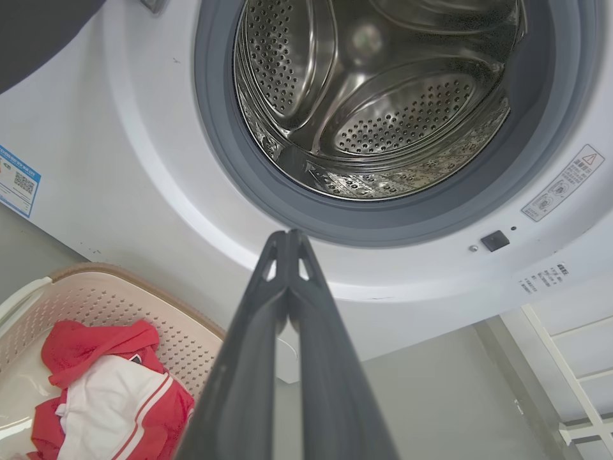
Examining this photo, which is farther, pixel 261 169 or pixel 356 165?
pixel 356 165

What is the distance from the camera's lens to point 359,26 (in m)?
0.564

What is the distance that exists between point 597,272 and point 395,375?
0.698 metres

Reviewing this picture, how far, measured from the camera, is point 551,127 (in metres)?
0.273

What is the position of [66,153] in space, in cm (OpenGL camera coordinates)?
(-28.2, 9.0, -35.3)

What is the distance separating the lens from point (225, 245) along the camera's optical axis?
16.31 inches

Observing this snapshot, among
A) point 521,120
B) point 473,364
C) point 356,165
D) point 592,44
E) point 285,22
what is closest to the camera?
point 592,44

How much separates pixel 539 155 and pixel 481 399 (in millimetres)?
1204

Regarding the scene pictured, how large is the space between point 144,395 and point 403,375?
2.499 ft

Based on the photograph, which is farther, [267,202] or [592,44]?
[267,202]

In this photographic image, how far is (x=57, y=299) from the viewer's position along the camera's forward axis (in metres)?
0.374

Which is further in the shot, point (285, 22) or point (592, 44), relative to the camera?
point (285, 22)

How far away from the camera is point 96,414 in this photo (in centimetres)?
35.9

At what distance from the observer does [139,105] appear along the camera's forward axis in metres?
0.322

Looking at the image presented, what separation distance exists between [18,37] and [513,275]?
495 millimetres

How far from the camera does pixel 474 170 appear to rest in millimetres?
346

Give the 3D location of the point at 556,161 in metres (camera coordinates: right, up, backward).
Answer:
(0.231, 0.064, -0.294)

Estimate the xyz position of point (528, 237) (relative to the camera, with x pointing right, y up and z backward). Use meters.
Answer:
(0.239, -0.008, -0.347)

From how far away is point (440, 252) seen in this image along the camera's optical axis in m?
0.383

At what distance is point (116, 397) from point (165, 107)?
35.8 cm

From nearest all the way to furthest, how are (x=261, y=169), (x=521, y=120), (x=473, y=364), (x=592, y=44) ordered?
(x=592, y=44) < (x=521, y=120) < (x=261, y=169) < (x=473, y=364)

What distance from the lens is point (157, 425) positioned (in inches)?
16.14

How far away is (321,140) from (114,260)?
48.6 centimetres
